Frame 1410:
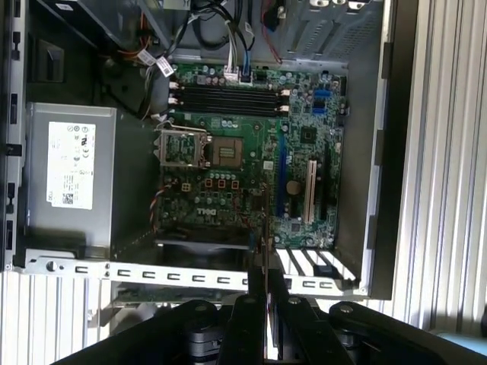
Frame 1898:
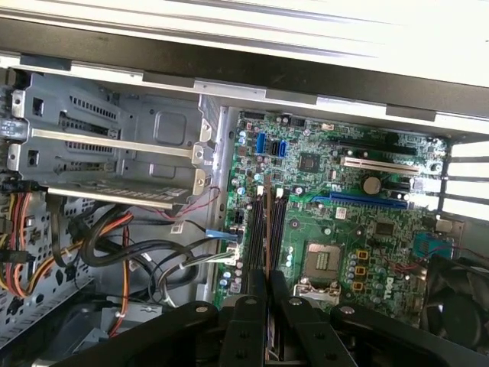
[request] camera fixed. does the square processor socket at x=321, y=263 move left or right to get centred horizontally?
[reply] left
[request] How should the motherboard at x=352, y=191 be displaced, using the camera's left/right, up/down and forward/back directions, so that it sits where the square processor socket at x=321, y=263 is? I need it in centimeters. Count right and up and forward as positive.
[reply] [-3.4, -8.4, +0.5]
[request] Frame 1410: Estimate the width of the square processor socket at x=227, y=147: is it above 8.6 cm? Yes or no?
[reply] No
